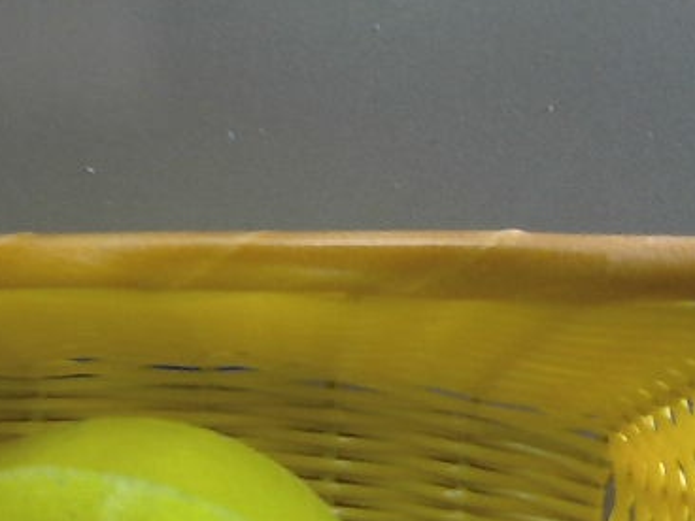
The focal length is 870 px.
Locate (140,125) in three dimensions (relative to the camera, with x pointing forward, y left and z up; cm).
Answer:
(22.6, 5.4, 3.6)

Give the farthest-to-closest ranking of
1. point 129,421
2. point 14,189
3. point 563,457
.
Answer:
point 14,189 → point 563,457 → point 129,421

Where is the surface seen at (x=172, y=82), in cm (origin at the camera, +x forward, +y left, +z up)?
(22.6, 4.6, 4.7)

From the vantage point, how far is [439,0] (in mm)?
222

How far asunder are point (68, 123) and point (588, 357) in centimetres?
14.3

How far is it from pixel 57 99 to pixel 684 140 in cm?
16.0

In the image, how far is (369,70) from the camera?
22.3 cm

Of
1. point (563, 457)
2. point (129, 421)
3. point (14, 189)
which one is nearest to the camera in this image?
point (129, 421)

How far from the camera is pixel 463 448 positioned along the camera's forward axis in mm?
208

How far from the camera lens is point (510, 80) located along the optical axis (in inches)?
8.68

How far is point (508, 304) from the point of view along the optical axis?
0.161 m

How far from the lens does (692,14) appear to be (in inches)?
8.60

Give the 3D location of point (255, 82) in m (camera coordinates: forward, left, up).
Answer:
(0.225, 0.024, 0.046)

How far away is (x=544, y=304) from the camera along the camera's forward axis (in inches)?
6.27

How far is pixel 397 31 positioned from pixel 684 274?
0.340 ft

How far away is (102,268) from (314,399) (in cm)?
7.2

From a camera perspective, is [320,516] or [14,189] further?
[14,189]

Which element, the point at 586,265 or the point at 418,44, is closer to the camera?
the point at 586,265

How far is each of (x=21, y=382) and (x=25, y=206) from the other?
0.047 m

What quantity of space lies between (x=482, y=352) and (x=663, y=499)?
5.1 centimetres

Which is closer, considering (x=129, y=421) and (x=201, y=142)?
(x=129, y=421)

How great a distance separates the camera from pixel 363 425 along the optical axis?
0.686 ft

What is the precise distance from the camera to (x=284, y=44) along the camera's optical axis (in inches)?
8.85
